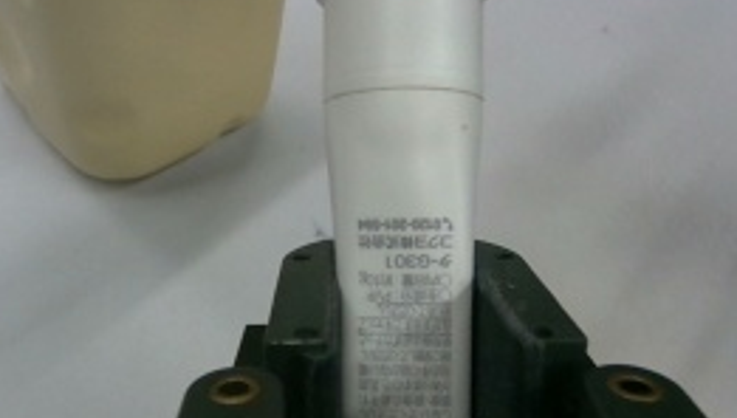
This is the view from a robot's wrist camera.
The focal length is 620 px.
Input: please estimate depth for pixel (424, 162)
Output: 7.8 cm
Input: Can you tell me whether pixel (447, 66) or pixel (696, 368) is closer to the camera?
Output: pixel (447, 66)
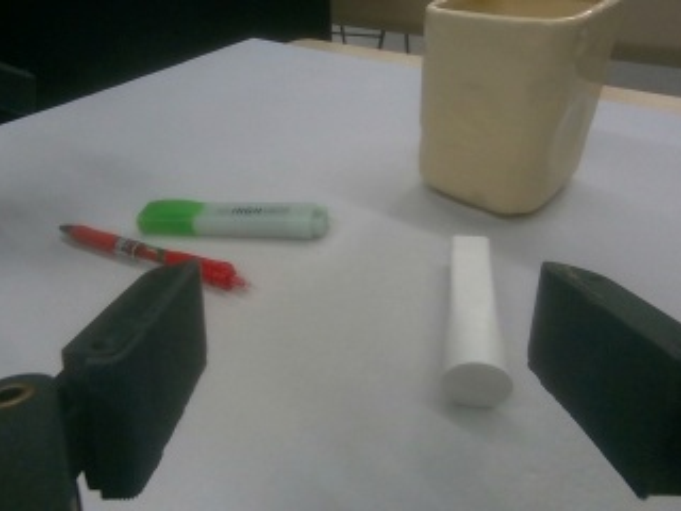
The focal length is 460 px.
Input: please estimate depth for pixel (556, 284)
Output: 8.5 cm
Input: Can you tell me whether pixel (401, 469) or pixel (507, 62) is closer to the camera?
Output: pixel (401, 469)
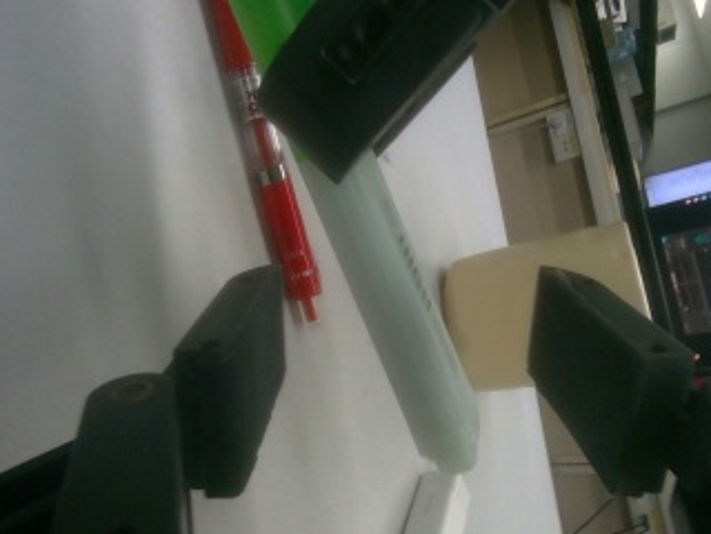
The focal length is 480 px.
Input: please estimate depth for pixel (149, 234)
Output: 13.4 cm
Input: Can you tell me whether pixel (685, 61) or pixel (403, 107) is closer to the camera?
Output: pixel (403, 107)
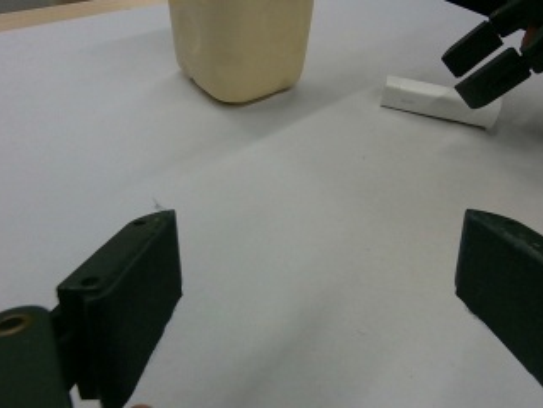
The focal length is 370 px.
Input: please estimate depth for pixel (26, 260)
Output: 17.7 cm
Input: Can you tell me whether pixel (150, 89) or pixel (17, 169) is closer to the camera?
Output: pixel (17, 169)
